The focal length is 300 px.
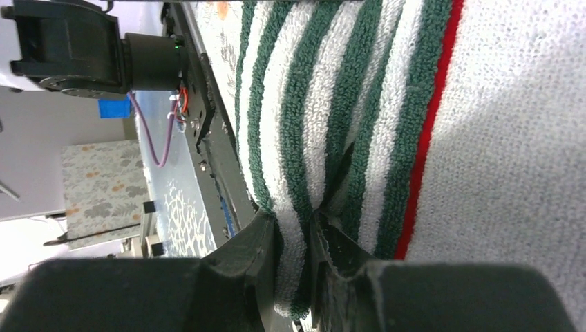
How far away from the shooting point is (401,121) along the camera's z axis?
0.322ft

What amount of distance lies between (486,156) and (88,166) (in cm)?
243.0

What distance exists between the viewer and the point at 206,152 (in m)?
0.341

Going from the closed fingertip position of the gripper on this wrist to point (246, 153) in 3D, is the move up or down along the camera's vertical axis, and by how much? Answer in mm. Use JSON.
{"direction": "up", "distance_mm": 24}

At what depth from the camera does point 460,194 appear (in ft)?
0.306

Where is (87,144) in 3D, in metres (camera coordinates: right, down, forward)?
(-1.446, -0.177, 2.061)

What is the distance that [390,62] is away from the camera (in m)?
0.098

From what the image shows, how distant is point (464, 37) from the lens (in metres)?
0.086

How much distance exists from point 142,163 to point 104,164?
0.234 meters

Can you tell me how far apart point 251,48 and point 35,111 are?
250.0cm

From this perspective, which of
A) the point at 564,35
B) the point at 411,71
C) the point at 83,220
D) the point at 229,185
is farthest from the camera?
the point at 83,220

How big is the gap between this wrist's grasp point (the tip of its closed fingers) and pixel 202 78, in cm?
23.1

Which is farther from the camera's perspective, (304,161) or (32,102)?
(32,102)

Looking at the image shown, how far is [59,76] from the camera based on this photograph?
271 mm

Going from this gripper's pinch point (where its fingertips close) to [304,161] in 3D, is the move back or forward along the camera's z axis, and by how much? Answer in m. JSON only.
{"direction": "back", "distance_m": 0.035}

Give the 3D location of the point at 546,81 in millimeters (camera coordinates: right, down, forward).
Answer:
(62, -22, 74)

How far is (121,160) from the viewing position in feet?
7.009

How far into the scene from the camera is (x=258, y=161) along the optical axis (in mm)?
123

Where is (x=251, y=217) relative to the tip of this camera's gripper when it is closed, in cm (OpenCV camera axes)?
(-3.9, 2.5, 11.9)

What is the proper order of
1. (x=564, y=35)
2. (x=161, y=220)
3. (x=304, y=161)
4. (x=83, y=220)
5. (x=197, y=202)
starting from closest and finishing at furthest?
(x=564, y=35) → (x=304, y=161) → (x=197, y=202) → (x=161, y=220) → (x=83, y=220)

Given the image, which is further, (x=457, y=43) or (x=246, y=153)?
(x=246, y=153)

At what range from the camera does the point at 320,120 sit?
111 mm

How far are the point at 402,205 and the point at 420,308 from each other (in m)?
0.078

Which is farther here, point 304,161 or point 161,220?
point 161,220

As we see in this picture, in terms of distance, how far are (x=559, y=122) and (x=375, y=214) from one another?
0.058m

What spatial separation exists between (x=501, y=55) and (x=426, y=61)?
19mm

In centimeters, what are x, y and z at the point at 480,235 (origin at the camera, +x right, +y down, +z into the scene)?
(5.7, 2.0, 9.1)
